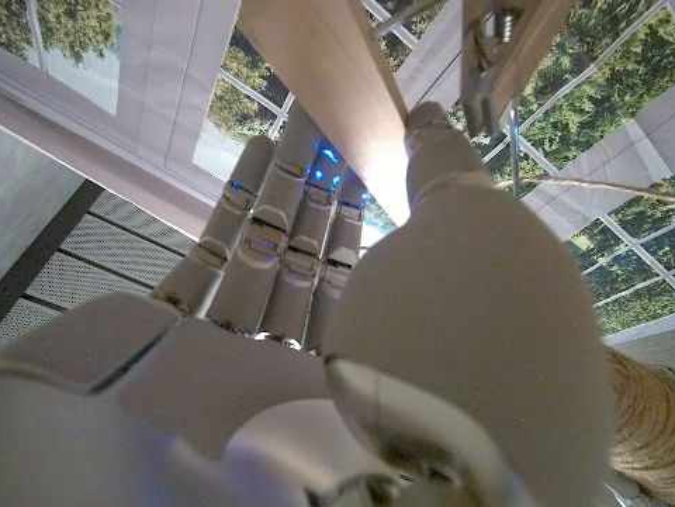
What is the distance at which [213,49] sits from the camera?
49.1 cm

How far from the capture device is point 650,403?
8.37 inches

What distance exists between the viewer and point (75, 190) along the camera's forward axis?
1.291 metres

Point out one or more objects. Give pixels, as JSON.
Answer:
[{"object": "wooden clothespin", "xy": [501, 51]}, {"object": "stick", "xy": [325, 78]}]

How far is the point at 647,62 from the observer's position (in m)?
0.466

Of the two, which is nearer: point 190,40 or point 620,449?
point 620,449

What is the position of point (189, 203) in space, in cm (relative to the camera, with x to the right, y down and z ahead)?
(-35.5, -10.9, 72.5)

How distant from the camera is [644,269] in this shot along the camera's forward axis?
736 mm

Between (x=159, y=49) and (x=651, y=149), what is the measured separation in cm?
81.5

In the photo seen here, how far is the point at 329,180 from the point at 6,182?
1240mm

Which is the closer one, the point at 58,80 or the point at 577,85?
the point at 577,85

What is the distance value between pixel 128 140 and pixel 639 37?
841 mm

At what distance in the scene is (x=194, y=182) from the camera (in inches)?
26.65

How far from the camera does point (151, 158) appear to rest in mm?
647

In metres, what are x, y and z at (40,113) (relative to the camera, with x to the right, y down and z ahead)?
(-0.606, -0.263, 0.603)

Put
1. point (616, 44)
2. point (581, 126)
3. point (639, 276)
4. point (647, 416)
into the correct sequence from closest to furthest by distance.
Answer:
point (647, 416), point (616, 44), point (581, 126), point (639, 276)

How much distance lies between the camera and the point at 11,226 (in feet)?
3.204

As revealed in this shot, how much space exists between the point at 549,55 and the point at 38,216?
1.560 meters
